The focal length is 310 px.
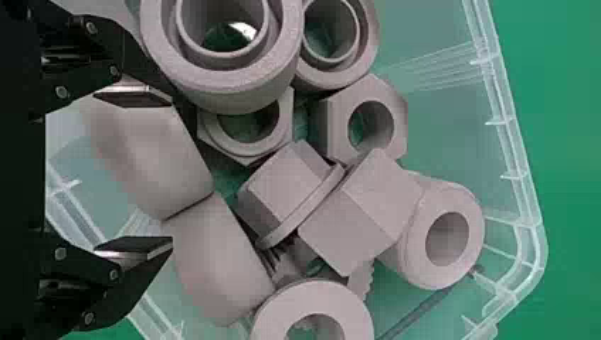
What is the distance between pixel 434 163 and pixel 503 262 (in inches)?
4.30

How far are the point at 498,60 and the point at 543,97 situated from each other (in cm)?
32.6

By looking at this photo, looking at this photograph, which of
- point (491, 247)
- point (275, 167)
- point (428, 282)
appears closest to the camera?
point (275, 167)

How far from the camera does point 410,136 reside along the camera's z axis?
0.321 meters

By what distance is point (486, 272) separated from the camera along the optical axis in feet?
0.926

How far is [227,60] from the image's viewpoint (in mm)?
184

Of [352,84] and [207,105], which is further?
[352,84]

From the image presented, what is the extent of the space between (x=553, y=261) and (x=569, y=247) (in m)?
0.040

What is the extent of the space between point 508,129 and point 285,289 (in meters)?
0.202

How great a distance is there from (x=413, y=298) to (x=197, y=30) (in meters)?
0.309

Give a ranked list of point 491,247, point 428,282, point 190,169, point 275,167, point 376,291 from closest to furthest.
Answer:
1. point 190,169
2. point 275,167
3. point 428,282
4. point 491,247
5. point 376,291

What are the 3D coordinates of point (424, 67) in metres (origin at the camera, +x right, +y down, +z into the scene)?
(0.104, -0.090, 0.258)

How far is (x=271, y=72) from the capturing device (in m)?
0.184

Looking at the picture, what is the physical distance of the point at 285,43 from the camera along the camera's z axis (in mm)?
185

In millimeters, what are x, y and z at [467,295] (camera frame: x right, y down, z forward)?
(153, 114, 281)

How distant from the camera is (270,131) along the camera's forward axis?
26.4cm

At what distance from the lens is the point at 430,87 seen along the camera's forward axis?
26.4cm

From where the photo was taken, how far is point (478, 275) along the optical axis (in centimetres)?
28.4

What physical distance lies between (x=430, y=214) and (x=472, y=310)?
9.4 centimetres

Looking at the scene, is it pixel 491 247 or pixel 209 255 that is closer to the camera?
pixel 209 255

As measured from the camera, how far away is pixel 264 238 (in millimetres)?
237

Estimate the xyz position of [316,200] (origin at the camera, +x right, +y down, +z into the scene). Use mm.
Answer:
(11, 20, 224)
